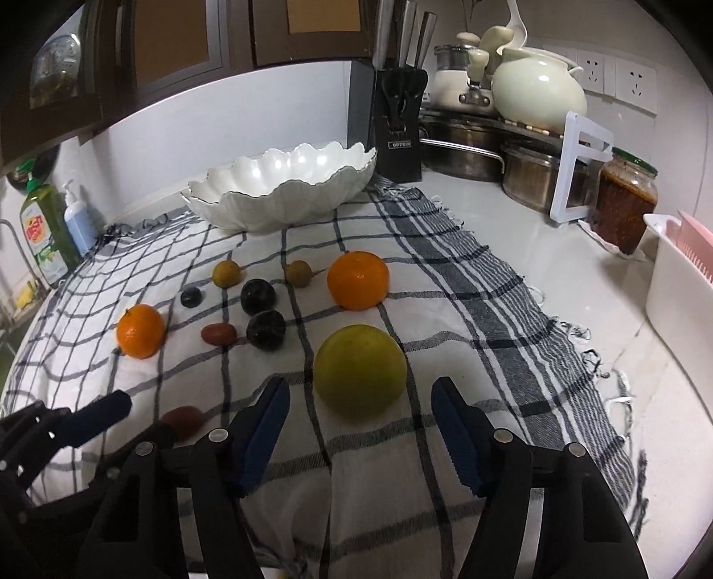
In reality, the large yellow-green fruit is 4.6 cm wide.
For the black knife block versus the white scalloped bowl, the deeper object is the black knife block.
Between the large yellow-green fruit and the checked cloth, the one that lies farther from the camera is the checked cloth.
